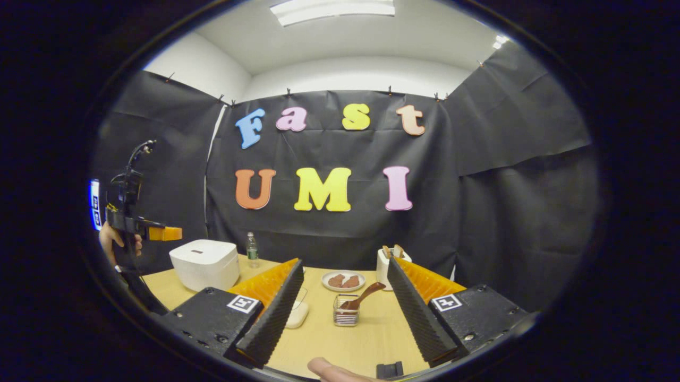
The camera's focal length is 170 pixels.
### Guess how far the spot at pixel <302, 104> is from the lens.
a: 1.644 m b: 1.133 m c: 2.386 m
b: 1.133 m

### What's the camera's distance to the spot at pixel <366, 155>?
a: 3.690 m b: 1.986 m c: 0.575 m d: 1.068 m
d: 1.068 m

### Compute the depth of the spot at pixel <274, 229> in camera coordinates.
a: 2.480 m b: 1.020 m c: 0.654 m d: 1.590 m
b: 1.020 m

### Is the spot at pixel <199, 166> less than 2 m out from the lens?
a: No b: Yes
b: Yes

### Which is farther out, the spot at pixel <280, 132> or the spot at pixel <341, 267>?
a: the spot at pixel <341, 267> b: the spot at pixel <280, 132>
b: the spot at pixel <280, 132>

